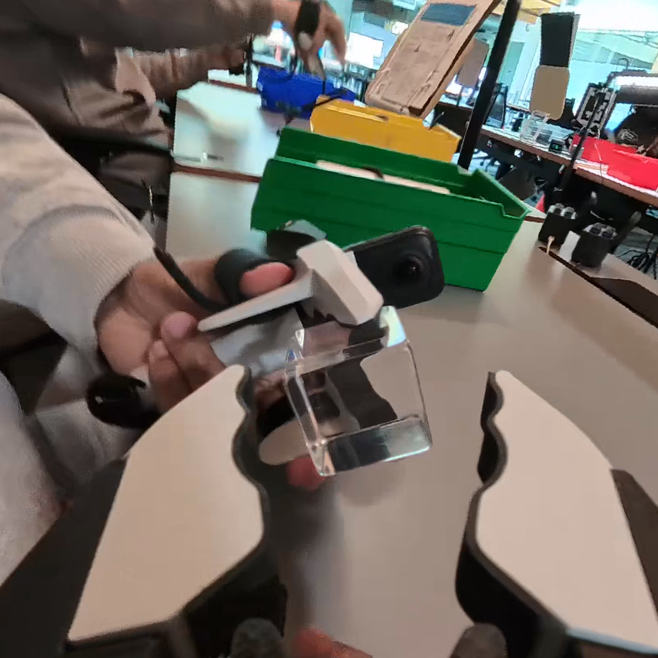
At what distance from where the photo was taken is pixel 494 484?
0.080 metres

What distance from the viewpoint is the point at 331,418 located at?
12.8 centimetres

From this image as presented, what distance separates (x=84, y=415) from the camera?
0.945ft

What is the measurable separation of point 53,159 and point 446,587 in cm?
34.3

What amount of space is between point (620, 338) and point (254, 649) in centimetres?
55.7

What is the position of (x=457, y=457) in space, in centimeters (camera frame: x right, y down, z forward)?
(8.6, 8.7, 27.7)

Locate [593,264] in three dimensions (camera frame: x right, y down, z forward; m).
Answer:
(0.435, -0.100, 0.708)

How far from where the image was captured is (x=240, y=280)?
0.183 m

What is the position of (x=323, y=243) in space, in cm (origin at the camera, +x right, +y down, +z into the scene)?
(-0.1, -3.0, 17.5)

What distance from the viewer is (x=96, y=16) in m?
0.855

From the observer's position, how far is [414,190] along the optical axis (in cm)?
46.9

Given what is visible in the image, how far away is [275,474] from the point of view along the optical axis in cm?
24.5

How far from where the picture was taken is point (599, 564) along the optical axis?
6.2 centimetres

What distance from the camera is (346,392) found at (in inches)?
4.98
